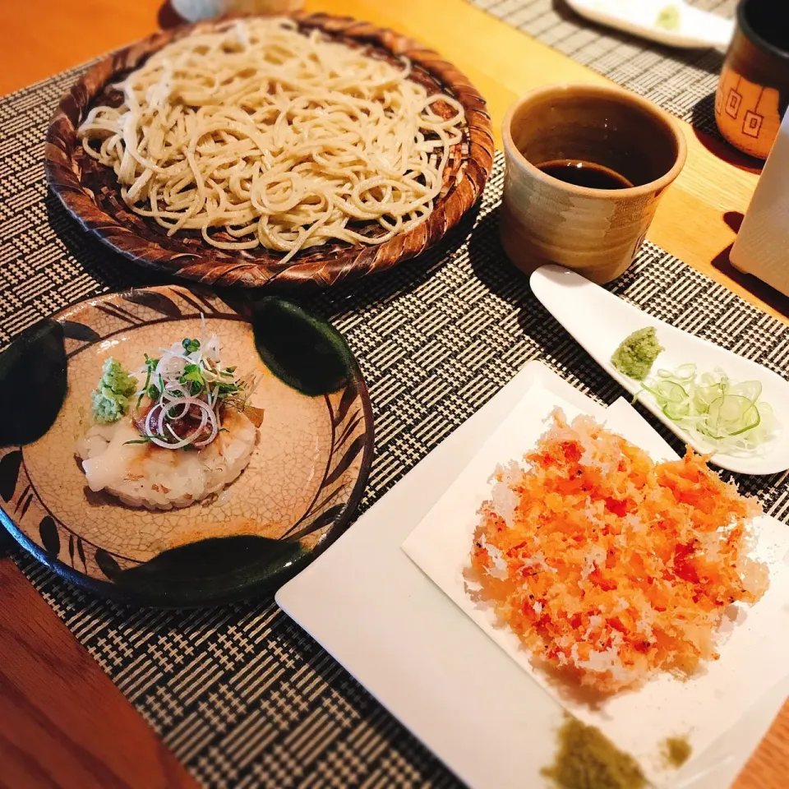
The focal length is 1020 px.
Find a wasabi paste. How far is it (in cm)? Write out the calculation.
Position in the image: (113, 393)
Opposite edges: (104, 424), (120, 362)
Apparent span = sqrt((120 - 104)^2 + (424 - 362)^2) = 64 px
Real span ≈ 2.6 cm
Depth = focal length * real span / apparent span = 1020 * 2.6 / 64 = 41.4 cm
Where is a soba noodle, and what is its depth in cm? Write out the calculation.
Position in the image: (275, 140)
Opposite edges: (81, 127), (446, 150)
Apparent span = sqrt((446 - 81)^2 + (150 - 127)^2) = 366 px
Real span ≈ 18.9 cm
Depth = focal length * real span / apparent span = 1020 * 18.9 / 366 = 52.7 cm
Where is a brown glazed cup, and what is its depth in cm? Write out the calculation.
Position in the image: (578, 208)
Opposite edges: (532, 270), (624, 91)
Apparent span = sqrt((624 - 532)^2 + (270 - 91)^2) = 201 px
Real span ≈ 9.5 cm
Depth = focal length * real span / apparent span = 1020 * 9.5 / 201 = 48.2 cm
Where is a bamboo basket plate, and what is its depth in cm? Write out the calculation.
Position in the image: (262, 263)
Opposite edges: (52, 187), (492, 158)
Apparent span = sqrt((492 - 52)^2 + (187 - 158)^2) = 441 px
Real span ≈ 21.3 cm
Depth = focal length * real span / apparent span = 1020 * 21.3 / 441 = 49.3 cm
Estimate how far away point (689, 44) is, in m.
0.64
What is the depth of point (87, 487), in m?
0.42
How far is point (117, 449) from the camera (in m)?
0.42
